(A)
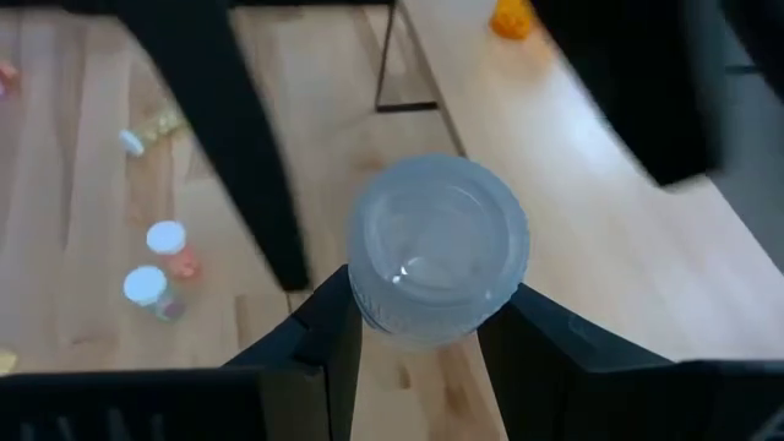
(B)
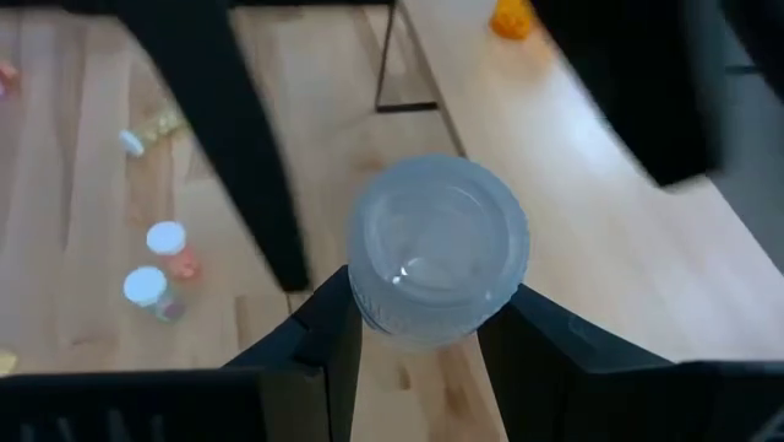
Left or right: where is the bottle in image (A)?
Left.
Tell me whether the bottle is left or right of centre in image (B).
Left.
